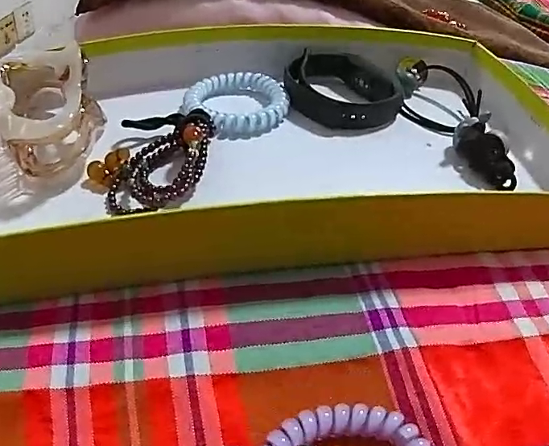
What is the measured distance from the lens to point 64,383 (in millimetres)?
131

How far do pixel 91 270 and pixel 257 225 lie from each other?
54 millimetres

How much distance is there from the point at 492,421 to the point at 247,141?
156 mm

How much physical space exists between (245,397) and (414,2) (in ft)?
1.765

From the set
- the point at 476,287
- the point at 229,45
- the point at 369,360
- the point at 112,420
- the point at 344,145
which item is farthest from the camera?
the point at 229,45

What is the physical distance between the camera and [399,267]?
17.6 centimetres

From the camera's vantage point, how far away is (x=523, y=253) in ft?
0.624

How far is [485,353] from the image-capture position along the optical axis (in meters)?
0.150

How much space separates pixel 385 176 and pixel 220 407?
0.418ft

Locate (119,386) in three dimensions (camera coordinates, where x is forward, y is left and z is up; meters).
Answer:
(0.132, 0.045, -0.046)

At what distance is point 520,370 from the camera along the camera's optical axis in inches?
5.75

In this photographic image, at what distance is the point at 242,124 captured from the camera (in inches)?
8.89

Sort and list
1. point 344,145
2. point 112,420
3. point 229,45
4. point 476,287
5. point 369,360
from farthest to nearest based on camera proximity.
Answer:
point 229,45 → point 344,145 → point 476,287 → point 369,360 → point 112,420

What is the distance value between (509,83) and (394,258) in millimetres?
155

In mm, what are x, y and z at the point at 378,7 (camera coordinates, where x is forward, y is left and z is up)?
(439, -98, 211)

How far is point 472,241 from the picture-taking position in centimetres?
17.8

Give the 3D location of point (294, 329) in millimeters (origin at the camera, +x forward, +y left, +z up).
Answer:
(152, -6, -33)

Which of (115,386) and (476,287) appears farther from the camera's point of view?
(476,287)

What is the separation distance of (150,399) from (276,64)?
20.4cm

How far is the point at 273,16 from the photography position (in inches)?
16.90

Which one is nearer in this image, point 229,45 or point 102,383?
point 102,383

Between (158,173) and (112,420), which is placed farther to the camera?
(158,173)

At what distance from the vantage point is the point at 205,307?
15.5 cm
